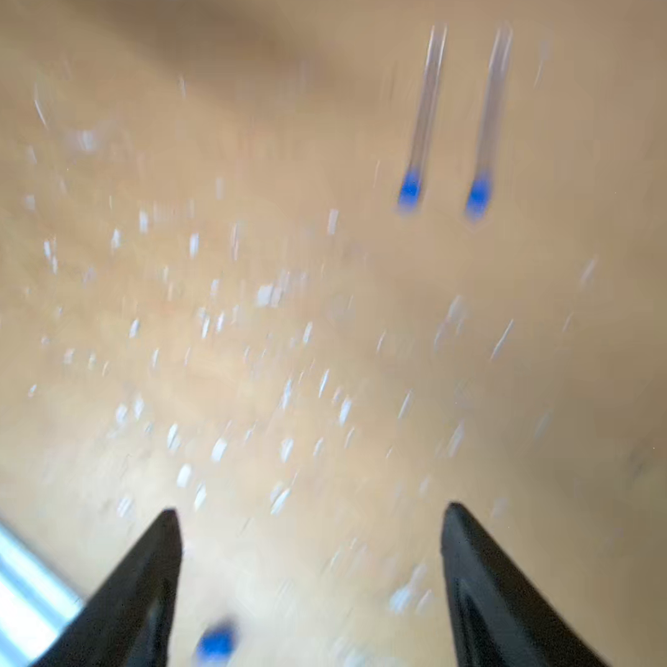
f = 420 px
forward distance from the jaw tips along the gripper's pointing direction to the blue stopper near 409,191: 0.281 meters
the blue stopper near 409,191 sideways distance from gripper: right by 0.085 meters
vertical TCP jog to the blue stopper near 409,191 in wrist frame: up by 0.002 meters
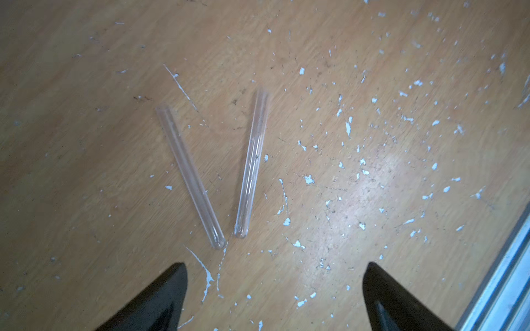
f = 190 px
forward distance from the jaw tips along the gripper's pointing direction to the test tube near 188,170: 0.112 meters
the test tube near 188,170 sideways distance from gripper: left by 0.088 meters
